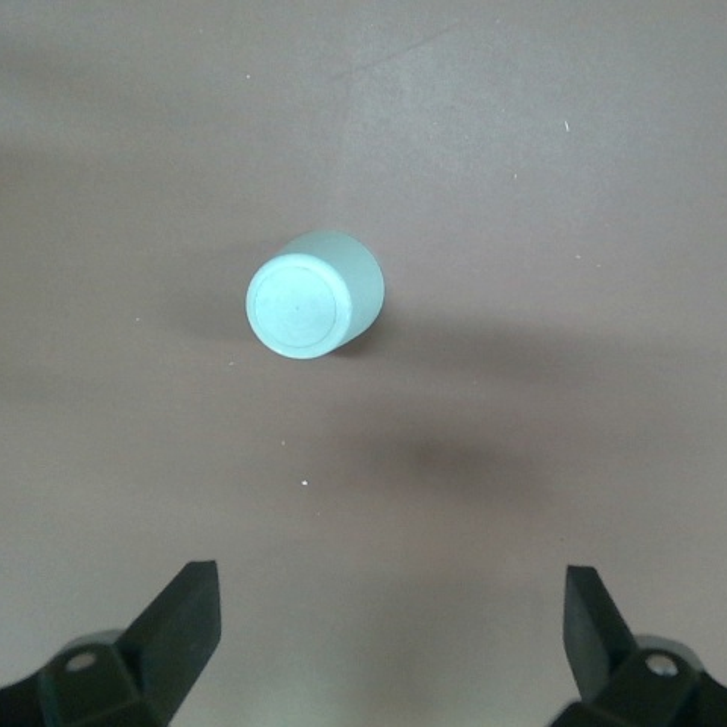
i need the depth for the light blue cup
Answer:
I'd say 30.5 cm.
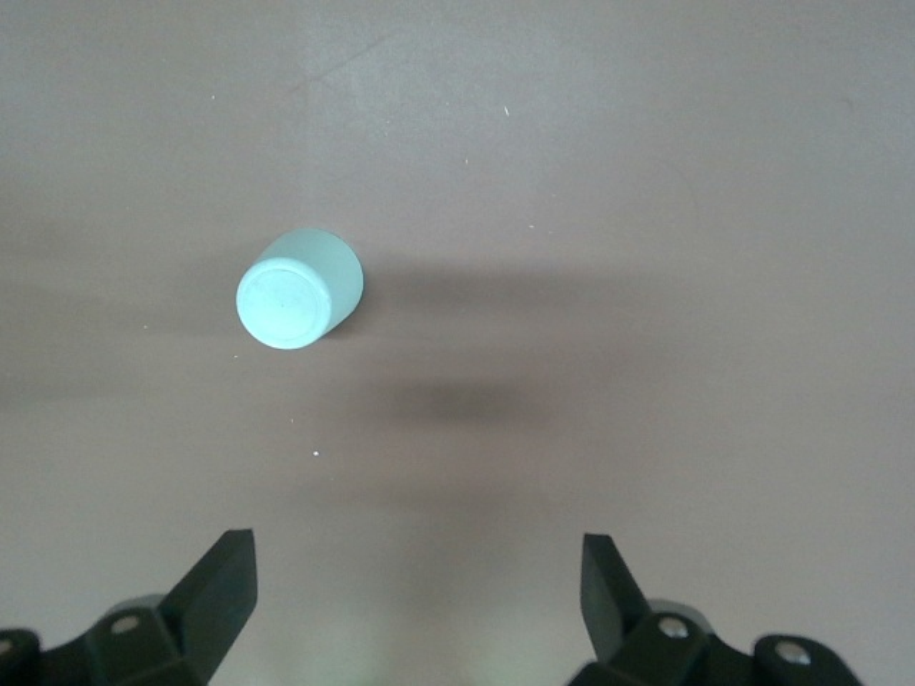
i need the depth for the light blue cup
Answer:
I'd say 32.5 cm.
